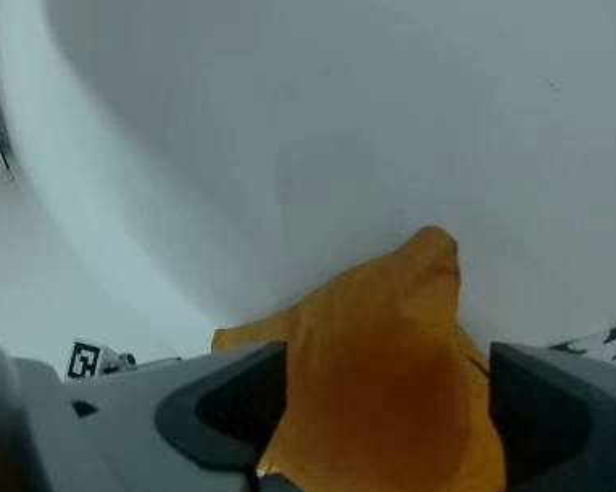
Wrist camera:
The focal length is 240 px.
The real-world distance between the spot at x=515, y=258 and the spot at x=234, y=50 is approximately 20.8 cm.
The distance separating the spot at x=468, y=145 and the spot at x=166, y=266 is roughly 41.1 cm.
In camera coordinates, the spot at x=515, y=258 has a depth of 11.0 cm.
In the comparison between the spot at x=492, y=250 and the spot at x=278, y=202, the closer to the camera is the spot at x=492, y=250.
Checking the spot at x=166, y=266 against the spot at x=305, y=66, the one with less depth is the spot at x=305, y=66.
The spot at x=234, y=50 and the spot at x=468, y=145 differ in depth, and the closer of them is the spot at x=468, y=145.
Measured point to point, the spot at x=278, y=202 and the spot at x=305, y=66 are 9.1 cm apart.
